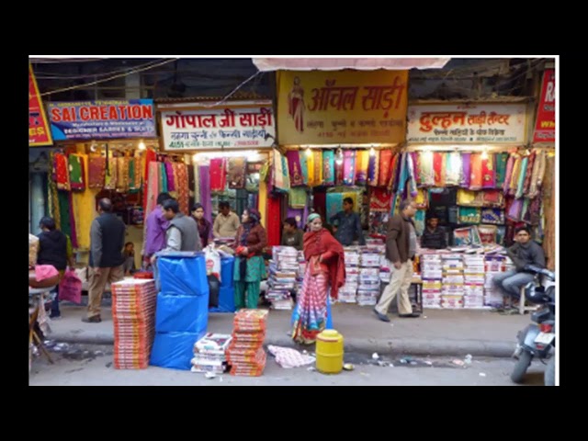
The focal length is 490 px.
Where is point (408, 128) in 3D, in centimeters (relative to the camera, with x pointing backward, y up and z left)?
(-925, 174, -216)

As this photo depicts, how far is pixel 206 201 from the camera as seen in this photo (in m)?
9.94

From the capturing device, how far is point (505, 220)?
9.46 m

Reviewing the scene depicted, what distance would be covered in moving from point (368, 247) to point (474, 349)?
2873mm

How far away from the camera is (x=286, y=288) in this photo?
8.55 meters

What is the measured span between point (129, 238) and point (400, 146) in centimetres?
596

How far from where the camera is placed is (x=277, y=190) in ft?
30.9

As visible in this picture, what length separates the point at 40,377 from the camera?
562 cm

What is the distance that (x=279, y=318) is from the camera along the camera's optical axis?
313 inches

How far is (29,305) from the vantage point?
5754 millimetres

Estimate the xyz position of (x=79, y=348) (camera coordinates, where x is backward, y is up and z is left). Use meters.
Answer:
(-6.79, -1.78, 2.97)

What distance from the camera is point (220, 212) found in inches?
377

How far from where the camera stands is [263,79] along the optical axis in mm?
10039

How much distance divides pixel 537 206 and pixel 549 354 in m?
4.62

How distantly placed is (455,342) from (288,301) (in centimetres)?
298

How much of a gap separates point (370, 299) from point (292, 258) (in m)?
1.68

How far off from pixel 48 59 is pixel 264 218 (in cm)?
503

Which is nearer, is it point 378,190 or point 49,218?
point 49,218

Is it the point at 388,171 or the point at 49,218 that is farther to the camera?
the point at 388,171

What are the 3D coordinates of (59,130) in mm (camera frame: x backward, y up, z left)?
(-9672, 1787, 4635)
